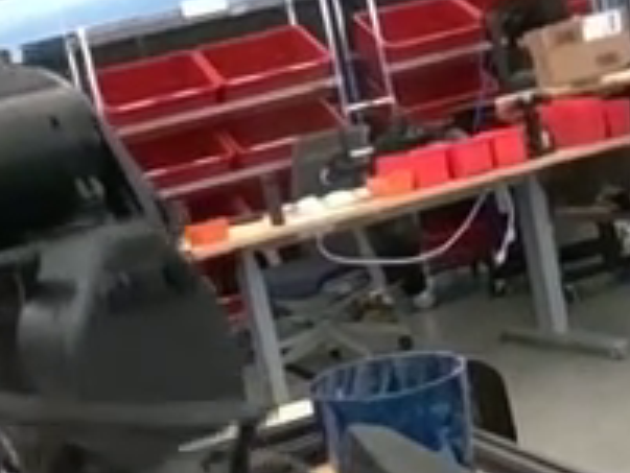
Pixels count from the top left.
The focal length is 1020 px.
distance from camera to the surface at column 296, row 57 ... 426 cm
less depth (the surface at column 83, row 148 vs the surface at column 452, row 242) ... the surface at column 83, row 148
range to the surface at column 239, row 183 ... 398 cm
the surface at column 349, row 305 distance from viewpoint ... 422 cm
the surface at column 550, row 142 depth ... 381 cm
the surface at column 440, row 151 z distance from camera ... 368 cm
